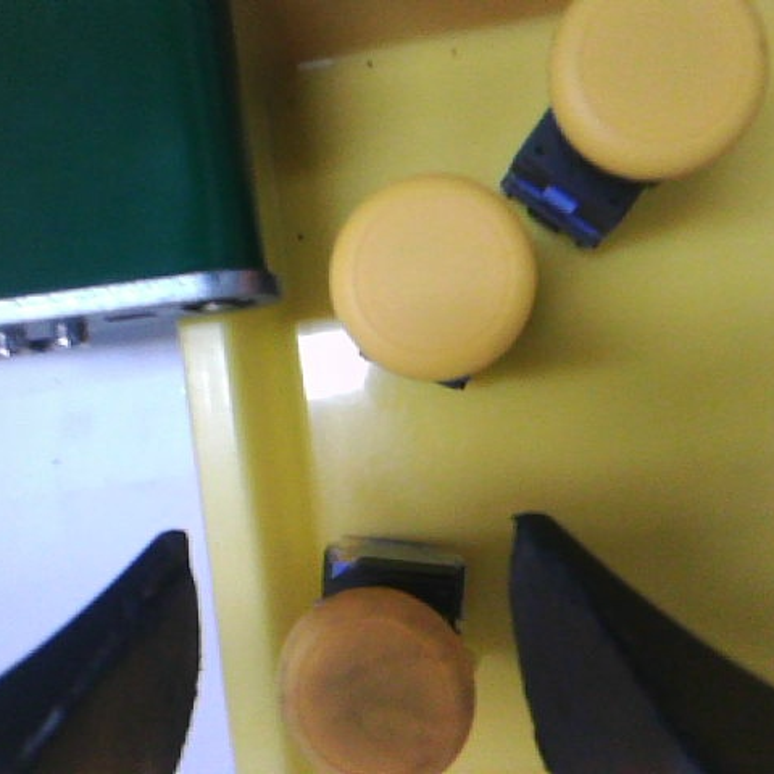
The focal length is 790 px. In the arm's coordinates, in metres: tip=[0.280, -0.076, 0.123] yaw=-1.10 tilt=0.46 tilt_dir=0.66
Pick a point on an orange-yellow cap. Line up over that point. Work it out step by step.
Orange-yellow cap: at (374, 668)
Going straight down, the gripper lands at: (399, 515)
Offset right in the image ~ -0.002 m
Offset up in the image ~ -0.021 m
Image right, in the arm's axes = (cos(yaw), sin(yaw)) = (cos(-1.10), sin(-1.10)) = (0.454, -0.891)
Image up, in the arm's axes = (-sin(yaw), cos(yaw)) = (0.891, 0.454)
Move = offset right * image right + offset up * image up = -0.002 * (0.454, -0.891) + (-0.021) * (0.891, 0.454) = (-0.020, -0.008) m
New position = tip + move = (0.280, -0.076) + (-0.020, -0.008) = (0.260, -0.084) m
Distance to move = sqrt((-0.020)**2 + (-0.008)**2) = 0.022 m
Lined up before the move (within 0.02 m)? 0.022 >= 0.02, so no
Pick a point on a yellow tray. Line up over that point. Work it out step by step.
Yellow tray: at (676, 407)
Going straight down, the gripper lands at: (399, 515)
Offset right in the image ~ 0.076 m
Offset up in the image ~ 0.029 m
Image right, in the arm's axes = (cos(yaw), sin(yaw)) = (cos(-1.10), sin(-1.10)) = (0.454, -0.891)
Image up, in the arm's axes = (-sin(yaw), cos(yaw)) = (0.891, 0.454)
Move = offset right * image right + offset up * image up = 0.076 * (0.454, -0.891) + 0.029 * (0.891, 0.454) = (0.060, -0.055) m
New position = tip + move = (0.280, -0.076) + (0.060, -0.055) = (0.340, -0.131) m
Distance to move = sqrt(0.060**2 + (-0.055)**2) = 0.081 m
Lined up before the move (within 0.02 m)? 0.081 >= 0.02, so no
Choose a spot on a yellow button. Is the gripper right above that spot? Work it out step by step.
Yellow button: at (658, 79)
Going straight down, the gripper lands at: (399, 515)
Offset right in the image ~ 0.053 m
Offset up in the image ~ 0.086 m
Image right, in the arm's axes = (cos(yaw), sin(yaw)) = (cos(-1.10), sin(-1.10)) = (0.454, -0.891)
Image up, in the arm's axes = (-sin(yaw), cos(yaw)) = (0.891, 0.454)
Move = offset right * image right + offset up * image up = 0.053 * (0.454, -0.891) + 0.086 * (0.891, 0.454) = (0.101, -0.008) m
New position = tip + move = (0.280, -0.076) + (0.101, -0.008) = (0.381, -0.084) m
Distance to move = sqrt(0.101**2 + (-0.008)**2) = 0.101 m
Lined up (within 0.02 m)? 0.101 >= 0.02, so no
